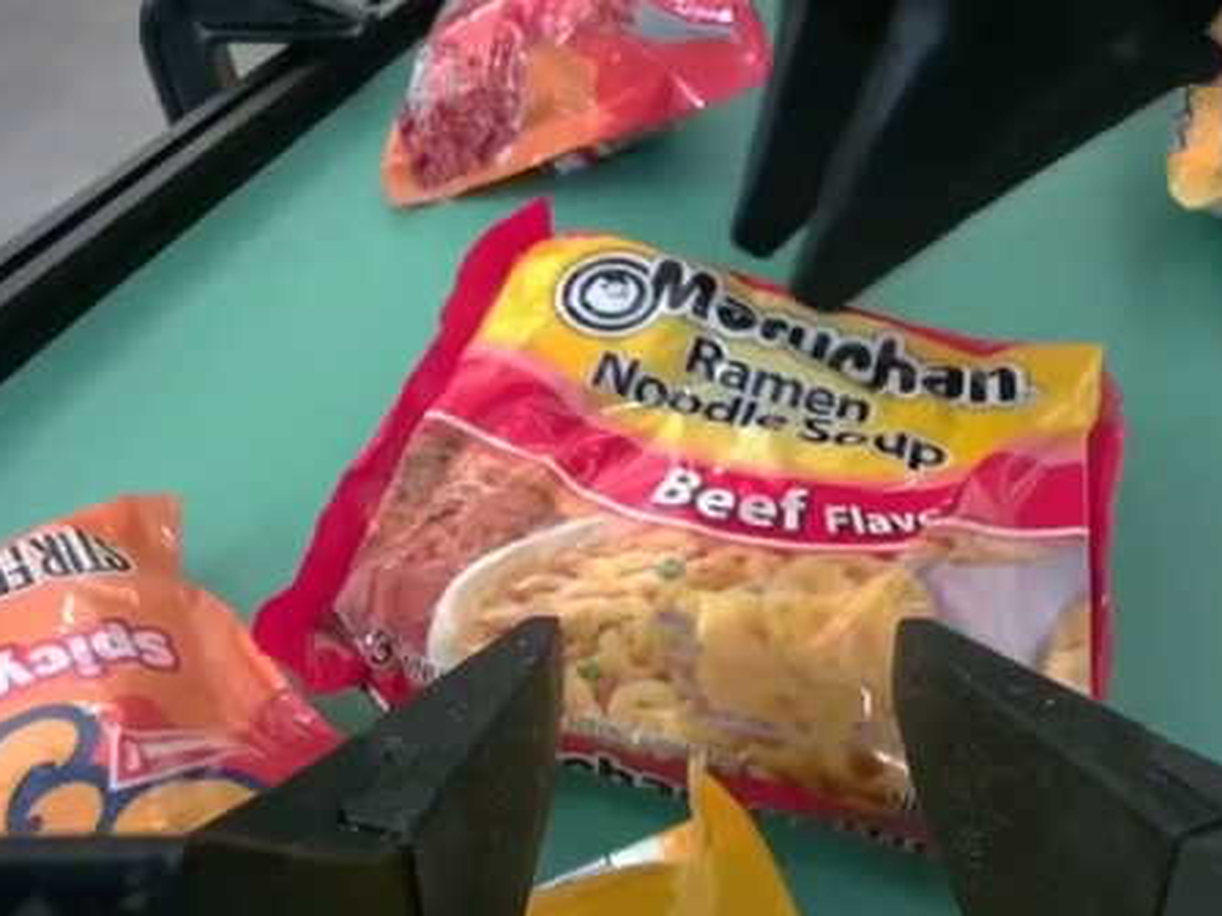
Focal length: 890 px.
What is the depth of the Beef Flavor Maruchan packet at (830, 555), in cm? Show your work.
Actual span ≈ 13.3 cm
Opposite edges: (373, 442), (1110, 625)
Span in pixels = √((1110 - 373)² + (625 - 442)²) = 759 px
Depth = focal length · actual span / span in pixels = 890 · 13.3 / 759 = 15.6 cm
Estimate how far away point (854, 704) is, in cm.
12.6
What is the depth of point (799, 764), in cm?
12.7
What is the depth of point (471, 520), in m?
0.151
